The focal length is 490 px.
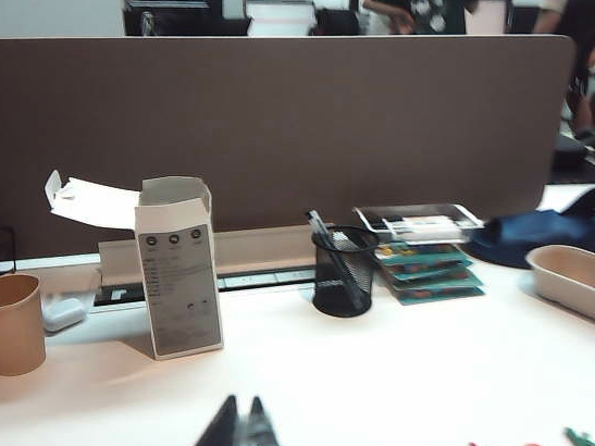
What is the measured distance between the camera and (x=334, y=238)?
70.1cm

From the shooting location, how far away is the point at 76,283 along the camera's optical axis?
29.08 inches

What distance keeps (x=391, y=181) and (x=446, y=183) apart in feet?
0.349

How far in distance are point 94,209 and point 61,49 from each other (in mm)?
275

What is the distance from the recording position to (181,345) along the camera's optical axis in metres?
0.574

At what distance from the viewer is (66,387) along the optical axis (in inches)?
20.88

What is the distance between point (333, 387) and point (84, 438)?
0.249m

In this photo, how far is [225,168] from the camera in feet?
2.524

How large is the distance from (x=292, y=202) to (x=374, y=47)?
27.3 centimetres

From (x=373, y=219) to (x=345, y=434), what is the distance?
1.259 feet

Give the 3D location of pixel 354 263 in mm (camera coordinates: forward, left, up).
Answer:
(634, -73, -52)

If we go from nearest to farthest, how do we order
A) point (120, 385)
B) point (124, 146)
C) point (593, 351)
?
point (120, 385) < point (593, 351) < point (124, 146)

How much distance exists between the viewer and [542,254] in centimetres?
73.8

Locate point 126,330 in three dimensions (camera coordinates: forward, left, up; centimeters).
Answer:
(63.0, 21.7, -13.6)

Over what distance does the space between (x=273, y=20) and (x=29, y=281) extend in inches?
112.88

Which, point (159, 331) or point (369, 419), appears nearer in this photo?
point (369, 419)

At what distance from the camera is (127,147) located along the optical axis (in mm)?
726

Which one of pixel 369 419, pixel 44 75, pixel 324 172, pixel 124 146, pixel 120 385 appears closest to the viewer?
pixel 369 419

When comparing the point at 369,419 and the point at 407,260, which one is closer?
the point at 369,419

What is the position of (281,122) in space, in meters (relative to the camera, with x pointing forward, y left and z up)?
(0.759, 0.025, 0.156)

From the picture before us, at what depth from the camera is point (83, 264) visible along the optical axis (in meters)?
0.796

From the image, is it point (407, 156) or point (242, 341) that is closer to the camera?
point (242, 341)

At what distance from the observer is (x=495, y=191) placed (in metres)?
0.906
